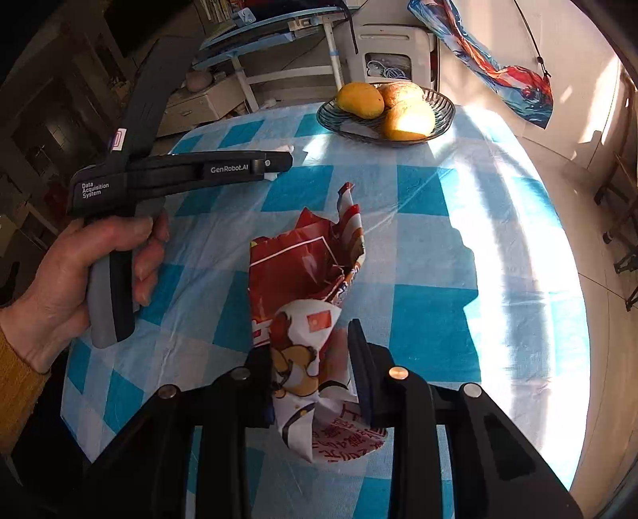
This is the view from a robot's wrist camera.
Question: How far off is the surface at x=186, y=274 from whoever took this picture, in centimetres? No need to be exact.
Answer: 18

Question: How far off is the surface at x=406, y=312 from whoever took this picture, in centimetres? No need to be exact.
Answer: 13

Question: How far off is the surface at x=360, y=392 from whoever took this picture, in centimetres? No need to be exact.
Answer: 8

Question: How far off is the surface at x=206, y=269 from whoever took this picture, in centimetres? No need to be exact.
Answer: 17

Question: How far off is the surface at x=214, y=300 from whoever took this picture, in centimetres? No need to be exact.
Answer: 16

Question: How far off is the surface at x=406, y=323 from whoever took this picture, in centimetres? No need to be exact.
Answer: 13

